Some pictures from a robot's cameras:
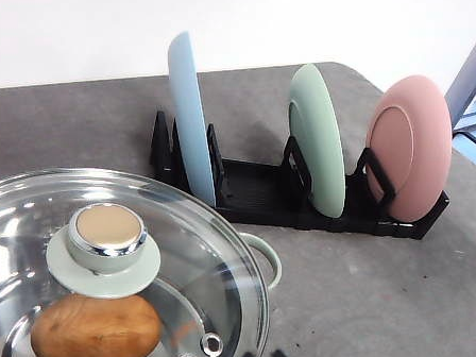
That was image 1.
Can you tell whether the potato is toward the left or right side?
left
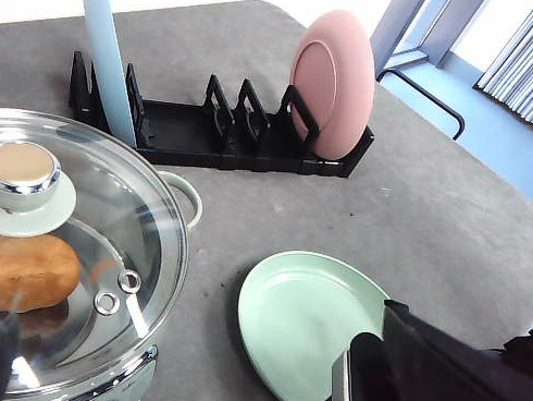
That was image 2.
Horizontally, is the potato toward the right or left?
left
